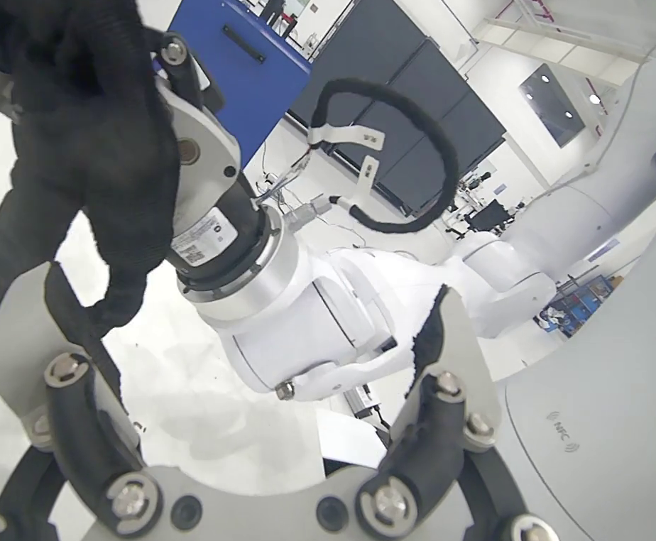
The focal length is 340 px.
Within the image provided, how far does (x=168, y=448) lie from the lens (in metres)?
0.26

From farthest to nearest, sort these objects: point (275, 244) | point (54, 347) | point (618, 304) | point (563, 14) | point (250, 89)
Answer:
point (563, 14), point (250, 89), point (618, 304), point (275, 244), point (54, 347)

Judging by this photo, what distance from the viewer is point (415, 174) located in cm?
475.6

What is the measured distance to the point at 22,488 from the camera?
0.06 metres

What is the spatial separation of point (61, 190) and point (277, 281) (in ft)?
0.35

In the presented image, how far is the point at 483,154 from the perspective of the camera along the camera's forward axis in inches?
186.27

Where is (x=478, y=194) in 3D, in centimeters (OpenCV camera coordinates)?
(270.8, -139.2, 671.5)

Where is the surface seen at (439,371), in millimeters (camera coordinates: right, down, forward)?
(28, 26, 91)

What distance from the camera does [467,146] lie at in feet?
15.07

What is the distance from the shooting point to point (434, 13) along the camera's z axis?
19.389 feet

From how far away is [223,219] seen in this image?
0.501ft

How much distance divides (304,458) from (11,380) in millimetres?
344

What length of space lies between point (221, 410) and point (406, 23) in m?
4.29

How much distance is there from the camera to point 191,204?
14.1 cm

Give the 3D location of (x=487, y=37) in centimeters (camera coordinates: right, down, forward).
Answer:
(292.0, -426.2, 661.4)

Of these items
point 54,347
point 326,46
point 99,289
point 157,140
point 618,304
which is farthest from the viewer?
point 326,46

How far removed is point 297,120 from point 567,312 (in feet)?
15.79

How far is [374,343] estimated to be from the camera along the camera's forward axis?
9.43 inches

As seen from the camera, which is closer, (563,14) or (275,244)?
(275,244)

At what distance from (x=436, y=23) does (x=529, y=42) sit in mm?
1618

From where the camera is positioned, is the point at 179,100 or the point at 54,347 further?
the point at 179,100

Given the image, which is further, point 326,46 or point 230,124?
point 326,46

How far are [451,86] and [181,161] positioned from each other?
463.8 centimetres
